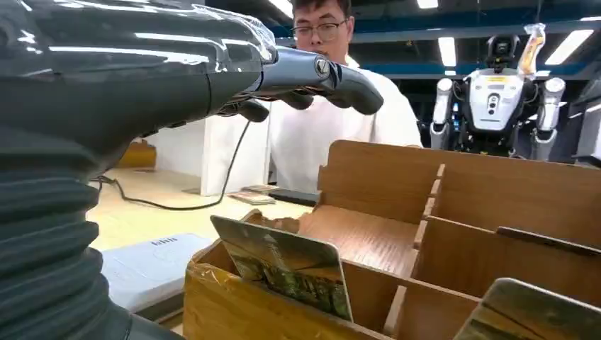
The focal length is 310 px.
> What's the z-distance of the surface at <382, 158> from the camera (inches)?
approx. 9.5 inches
